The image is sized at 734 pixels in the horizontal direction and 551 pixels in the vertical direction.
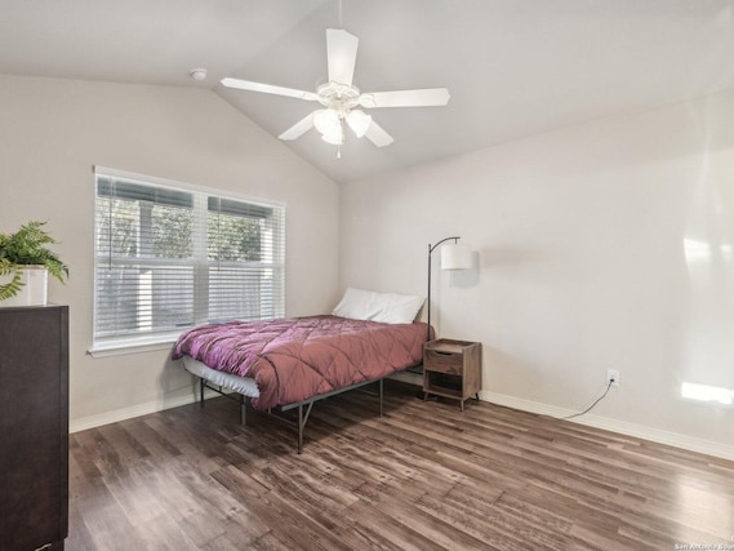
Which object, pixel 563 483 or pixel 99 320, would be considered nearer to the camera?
pixel 563 483

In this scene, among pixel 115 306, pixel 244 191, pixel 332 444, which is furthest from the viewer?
pixel 244 191

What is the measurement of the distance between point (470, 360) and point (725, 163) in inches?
87.9

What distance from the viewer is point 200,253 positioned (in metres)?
3.43

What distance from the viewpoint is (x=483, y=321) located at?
3.41 m

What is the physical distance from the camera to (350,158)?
4.07 metres

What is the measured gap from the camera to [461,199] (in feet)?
11.7

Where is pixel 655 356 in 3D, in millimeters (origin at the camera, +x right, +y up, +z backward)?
(2063, -581, -2540)

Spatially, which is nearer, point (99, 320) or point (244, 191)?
point (99, 320)

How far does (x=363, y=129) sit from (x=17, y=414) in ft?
6.54

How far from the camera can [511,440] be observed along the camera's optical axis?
8.35ft

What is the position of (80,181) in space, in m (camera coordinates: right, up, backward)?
(-2.15, 0.71, -2.74)

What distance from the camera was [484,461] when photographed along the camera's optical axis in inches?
88.9

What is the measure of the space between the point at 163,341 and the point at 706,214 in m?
4.21

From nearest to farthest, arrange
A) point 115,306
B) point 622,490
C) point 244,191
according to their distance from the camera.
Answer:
1. point 622,490
2. point 115,306
3. point 244,191

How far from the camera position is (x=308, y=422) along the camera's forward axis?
2869 mm

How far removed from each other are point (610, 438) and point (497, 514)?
55.0 inches

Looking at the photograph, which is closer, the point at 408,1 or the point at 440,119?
the point at 408,1

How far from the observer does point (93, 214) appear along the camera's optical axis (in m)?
2.81

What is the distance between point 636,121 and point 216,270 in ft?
12.3

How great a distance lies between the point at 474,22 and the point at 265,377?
2.53 metres

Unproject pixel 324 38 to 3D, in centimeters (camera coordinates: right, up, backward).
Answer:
(-30, 171, -260)

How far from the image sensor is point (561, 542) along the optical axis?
61.2 inches
